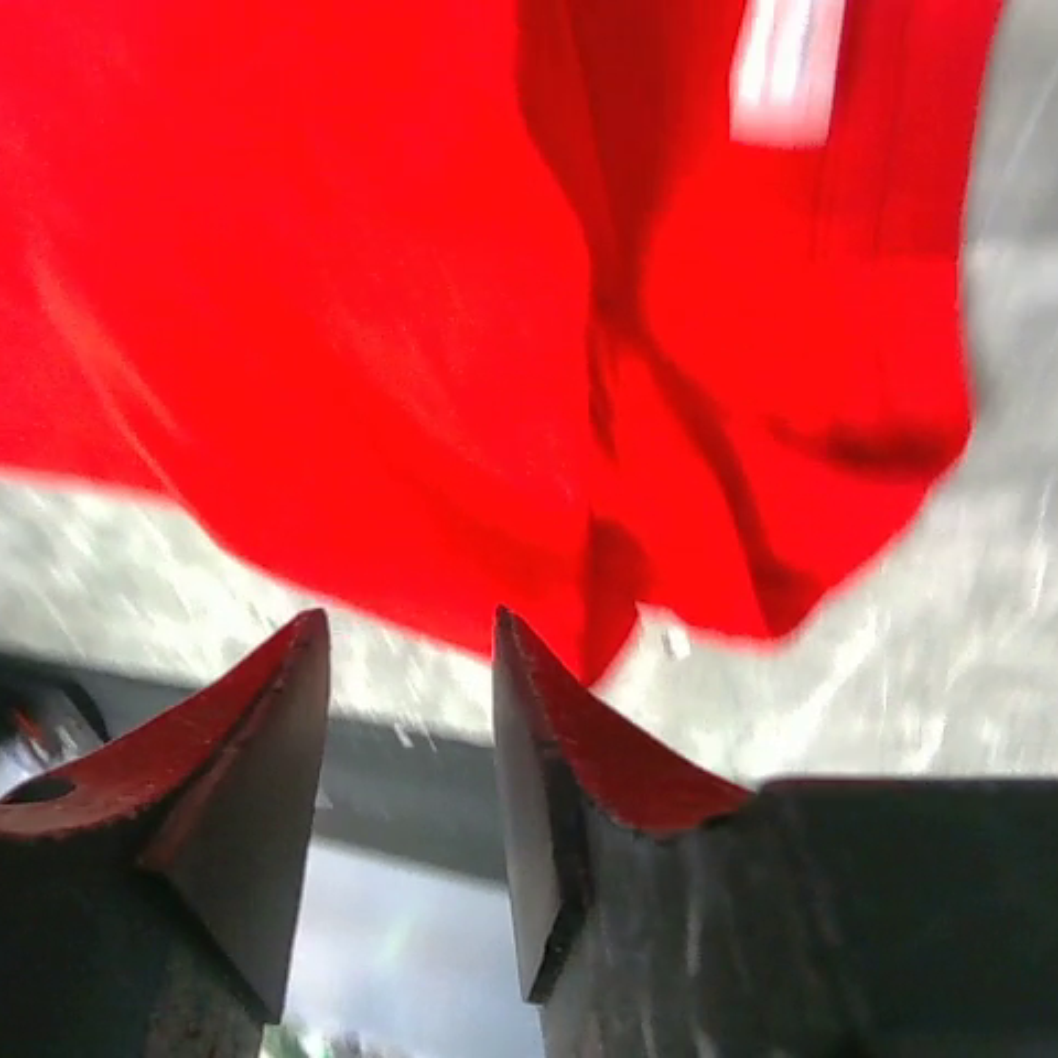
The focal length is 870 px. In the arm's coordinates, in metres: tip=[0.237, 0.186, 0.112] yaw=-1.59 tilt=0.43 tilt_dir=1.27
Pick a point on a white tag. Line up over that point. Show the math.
White tag: pixel (790, 38)
Going straight down, the gripper lands at: (564, 374)
Offset right in the picture ≈ 0.034 m
Offset up in the picture ≈ 0.078 m
Picture right, in the arm's axes = (cos(yaw), sin(yaw)) = (cos(-1.59), sin(-1.59)) = (-0.019, -1.000)
Picture up, in the arm's axes = (-sin(yaw), cos(yaw)) = (1.000, -0.019)
Move = offset right × picture right + offset up × picture up = 0.034 × (-0.019, -1.000) + 0.078 × (1.000, -0.019) = (0.077, -0.035) m
Goal = tip + move = (0.237, 0.186) + (0.077, -0.035) = (0.314, 0.151) m
Length of the move = √(0.077² + (-0.035)²) = 0.085 m
Lined up already (within 0.02 m)? 0.085 ≥ 0.02, so no
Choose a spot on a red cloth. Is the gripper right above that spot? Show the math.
Red cloth: pixel (428, 292)
Going straight down, the gripper lands at: (564, 374)
Offset right in the picture ≈ -0.036 m
Offset up in the picture ≈ 0.012 m
Picture right, in the arm's axes = (cos(yaw), sin(yaw)) = (cos(-1.59), sin(-1.59)) = (-0.019, -1.000)
Picture up, in the arm's axes = (-sin(yaw), cos(yaw)) = (1.000, -0.019)
Move = offset right × picture right + offset up × picture up = -0.036 × (-0.019, -1.000) + 0.012 × (1.000, -0.019) = (0.013, 0.036) m
Goal = tip + move = (0.237, 0.186) + (0.013, 0.036) = (0.250, 0.222) m
Length of the move = √(0.013² + 0.036²) = 0.038 m
Lined up (within 0.02 m)? 0.038 ≥ 0.02, so no
